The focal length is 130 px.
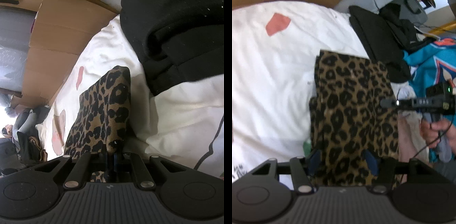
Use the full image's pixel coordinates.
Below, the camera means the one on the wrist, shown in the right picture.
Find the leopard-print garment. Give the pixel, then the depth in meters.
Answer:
(352, 110), 0.222 meters

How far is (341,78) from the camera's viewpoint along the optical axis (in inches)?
8.86

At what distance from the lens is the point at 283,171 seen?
8.3cm

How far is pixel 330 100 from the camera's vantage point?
0.661 feet

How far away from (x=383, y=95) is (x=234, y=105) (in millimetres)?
285

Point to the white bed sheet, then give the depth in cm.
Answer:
[275,72], 18.1 cm

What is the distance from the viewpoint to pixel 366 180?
0.670 feet

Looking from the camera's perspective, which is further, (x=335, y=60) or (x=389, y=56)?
(x=389, y=56)

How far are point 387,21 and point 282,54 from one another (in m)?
0.475

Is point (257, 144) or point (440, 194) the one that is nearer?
point (440, 194)

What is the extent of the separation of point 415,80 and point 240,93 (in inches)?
22.22

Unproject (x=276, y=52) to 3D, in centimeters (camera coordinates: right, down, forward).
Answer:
(-12.0, -10.7, 18.7)

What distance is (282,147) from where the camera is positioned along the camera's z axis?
15.4 centimetres

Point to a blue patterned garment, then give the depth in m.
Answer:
(435, 68), 0.374 m

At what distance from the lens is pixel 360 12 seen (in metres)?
0.344

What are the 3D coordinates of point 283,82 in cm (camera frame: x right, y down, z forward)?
(-9.7, -4.9, 18.6)

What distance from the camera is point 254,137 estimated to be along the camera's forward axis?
134 mm

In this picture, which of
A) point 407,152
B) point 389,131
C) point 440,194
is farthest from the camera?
point 407,152

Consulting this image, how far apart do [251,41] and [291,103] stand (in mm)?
149

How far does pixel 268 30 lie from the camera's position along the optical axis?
0.180 m
